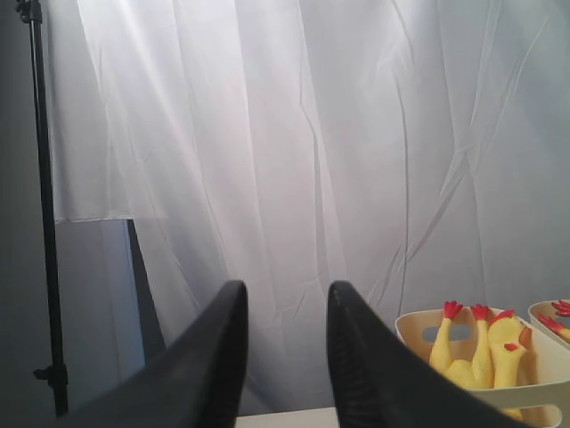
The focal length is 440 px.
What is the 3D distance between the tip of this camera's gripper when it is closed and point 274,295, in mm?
777

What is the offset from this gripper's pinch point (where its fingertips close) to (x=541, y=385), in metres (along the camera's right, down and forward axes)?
(0.264, 0.167, 0.338)

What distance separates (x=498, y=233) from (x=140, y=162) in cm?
70.5

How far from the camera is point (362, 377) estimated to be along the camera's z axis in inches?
2.99

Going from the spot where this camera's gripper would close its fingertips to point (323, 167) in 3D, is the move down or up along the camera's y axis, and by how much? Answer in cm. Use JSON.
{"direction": "up", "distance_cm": 8.1}

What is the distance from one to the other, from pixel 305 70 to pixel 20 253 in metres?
0.662

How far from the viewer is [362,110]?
792 mm

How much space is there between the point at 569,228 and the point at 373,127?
39.9 cm

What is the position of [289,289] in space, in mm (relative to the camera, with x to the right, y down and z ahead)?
(12, 190, 869)

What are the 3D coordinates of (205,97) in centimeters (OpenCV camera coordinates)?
(-14.9, -18.1, 83.1)

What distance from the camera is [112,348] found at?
1116mm

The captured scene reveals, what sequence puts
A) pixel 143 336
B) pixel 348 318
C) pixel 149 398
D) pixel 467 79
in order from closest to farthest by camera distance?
pixel 149 398
pixel 348 318
pixel 467 79
pixel 143 336

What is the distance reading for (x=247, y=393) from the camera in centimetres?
97.0

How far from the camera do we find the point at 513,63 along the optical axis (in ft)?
2.481

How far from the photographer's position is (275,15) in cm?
78.5

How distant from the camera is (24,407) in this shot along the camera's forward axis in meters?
0.944

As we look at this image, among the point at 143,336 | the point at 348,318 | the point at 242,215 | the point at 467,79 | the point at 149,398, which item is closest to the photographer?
the point at 149,398

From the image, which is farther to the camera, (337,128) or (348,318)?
(337,128)

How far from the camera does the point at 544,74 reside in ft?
2.475

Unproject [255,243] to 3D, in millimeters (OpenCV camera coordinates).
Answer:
(-56, 99, 863)

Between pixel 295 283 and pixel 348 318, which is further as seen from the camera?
pixel 295 283

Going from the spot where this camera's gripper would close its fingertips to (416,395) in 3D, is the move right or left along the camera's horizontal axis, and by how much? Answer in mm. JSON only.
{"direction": "right", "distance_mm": 19}

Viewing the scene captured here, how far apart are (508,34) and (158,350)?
3.176 ft

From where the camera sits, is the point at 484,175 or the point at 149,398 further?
the point at 484,175

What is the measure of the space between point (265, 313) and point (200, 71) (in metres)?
0.490

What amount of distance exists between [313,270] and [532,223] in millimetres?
406

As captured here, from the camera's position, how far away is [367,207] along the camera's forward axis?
0.819 metres
